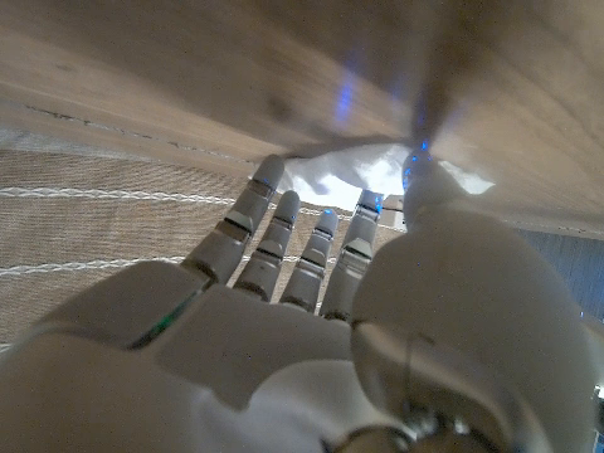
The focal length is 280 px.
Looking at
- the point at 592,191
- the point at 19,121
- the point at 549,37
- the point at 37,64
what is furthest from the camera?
the point at 19,121

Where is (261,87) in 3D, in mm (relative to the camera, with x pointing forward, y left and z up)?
(97, 13, 43)

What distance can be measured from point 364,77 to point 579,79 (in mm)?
47

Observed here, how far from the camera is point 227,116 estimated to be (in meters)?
0.142

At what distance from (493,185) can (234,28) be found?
18.7cm

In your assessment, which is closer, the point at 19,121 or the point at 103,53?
the point at 103,53

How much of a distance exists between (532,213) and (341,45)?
33.6 centimetres

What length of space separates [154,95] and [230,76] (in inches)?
2.19

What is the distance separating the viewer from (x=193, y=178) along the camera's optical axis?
1.719 feet

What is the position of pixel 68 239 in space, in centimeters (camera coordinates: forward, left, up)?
(44.8, 35.3, -2.0)

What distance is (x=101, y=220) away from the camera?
465 millimetres

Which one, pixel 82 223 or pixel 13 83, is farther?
pixel 82 223

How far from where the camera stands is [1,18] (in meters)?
0.088

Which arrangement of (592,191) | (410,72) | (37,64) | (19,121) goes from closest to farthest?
(410,72) < (37,64) < (592,191) < (19,121)

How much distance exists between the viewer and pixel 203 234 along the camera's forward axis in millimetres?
542

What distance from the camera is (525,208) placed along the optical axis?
10.78 inches

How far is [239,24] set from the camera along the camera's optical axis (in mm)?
65

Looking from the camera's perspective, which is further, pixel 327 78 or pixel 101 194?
pixel 101 194

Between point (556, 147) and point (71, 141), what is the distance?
526 millimetres

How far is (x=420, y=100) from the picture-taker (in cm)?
8.3

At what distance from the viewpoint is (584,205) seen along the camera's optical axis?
20.1 cm

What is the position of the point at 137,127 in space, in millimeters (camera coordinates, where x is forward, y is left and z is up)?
(222, 123, 69)

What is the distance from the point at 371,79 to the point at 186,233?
508 mm
